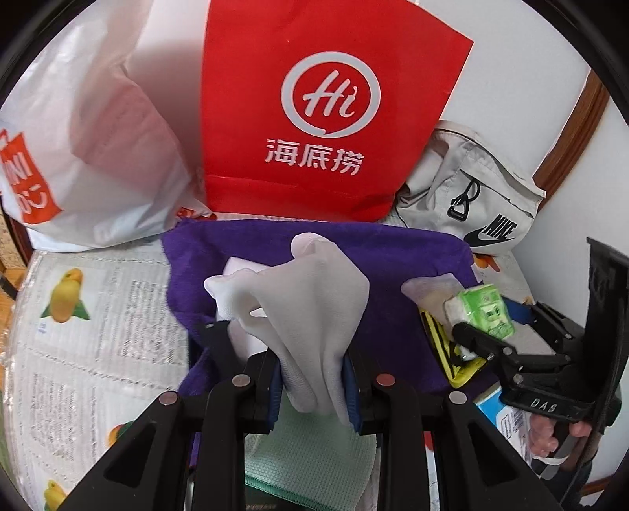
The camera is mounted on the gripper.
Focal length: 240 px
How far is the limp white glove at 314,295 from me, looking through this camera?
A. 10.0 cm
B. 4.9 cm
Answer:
A. 10.0 cm
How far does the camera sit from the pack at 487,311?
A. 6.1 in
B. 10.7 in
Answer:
A. 6.1 in
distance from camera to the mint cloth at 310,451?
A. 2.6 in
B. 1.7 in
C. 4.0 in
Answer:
C. 4.0 in
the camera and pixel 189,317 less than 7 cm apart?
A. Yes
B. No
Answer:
B. No
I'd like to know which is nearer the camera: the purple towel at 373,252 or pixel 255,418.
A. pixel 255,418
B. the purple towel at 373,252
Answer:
A. pixel 255,418
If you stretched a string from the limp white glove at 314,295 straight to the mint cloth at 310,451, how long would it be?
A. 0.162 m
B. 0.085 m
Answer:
B. 0.085 m
